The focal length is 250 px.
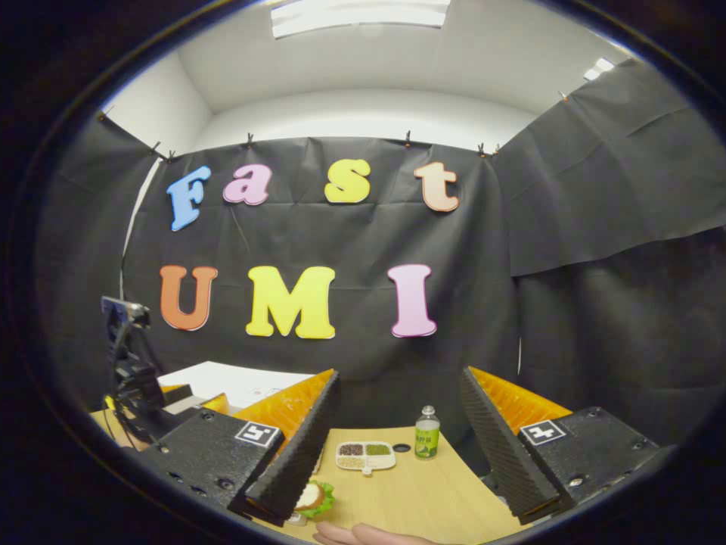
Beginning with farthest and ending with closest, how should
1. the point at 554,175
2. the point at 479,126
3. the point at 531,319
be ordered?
the point at 479,126, the point at 531,319, the point at 554,175

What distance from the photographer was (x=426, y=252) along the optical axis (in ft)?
3.059

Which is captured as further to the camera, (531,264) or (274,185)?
(274,185)

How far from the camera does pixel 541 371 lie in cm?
64.9

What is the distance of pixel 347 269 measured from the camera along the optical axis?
934mm

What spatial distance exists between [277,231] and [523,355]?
3.825ft

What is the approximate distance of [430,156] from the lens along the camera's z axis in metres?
1.041

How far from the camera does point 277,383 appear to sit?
574 mm

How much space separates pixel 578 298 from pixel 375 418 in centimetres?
88.9

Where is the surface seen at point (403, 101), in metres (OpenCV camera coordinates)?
(0.277, -1.616, 1.521)

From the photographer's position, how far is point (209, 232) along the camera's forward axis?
0.886 m

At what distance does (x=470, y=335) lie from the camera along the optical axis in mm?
857

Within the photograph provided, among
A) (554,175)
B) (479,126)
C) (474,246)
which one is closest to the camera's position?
(554,175)

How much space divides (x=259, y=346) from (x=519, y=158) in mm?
1429

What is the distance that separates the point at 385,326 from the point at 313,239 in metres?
0.477

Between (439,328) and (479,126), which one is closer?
(439,328)

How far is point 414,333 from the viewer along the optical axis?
2.822 ft

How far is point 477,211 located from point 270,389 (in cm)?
108.8

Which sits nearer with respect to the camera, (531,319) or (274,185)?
(531,319)

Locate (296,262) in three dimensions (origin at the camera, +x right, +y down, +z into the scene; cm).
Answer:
(-26.3, -4.6, 93.4)

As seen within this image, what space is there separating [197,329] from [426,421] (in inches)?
36.10

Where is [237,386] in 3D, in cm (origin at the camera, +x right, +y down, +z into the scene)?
(-34.1, 33.2, 51.1)

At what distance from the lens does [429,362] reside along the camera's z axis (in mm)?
841
